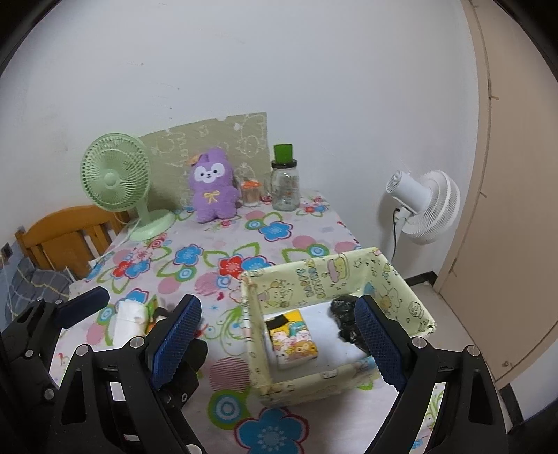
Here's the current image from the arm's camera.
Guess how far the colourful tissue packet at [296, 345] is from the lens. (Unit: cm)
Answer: 24.0
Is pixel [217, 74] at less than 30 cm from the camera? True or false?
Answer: False.
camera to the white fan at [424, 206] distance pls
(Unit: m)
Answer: 0.602
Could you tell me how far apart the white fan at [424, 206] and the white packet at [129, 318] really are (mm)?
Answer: 840
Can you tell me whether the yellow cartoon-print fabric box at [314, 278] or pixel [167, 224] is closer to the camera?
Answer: yellow cartoon-print fabric box at [314, 278]
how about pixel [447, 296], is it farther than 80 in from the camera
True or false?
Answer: False.
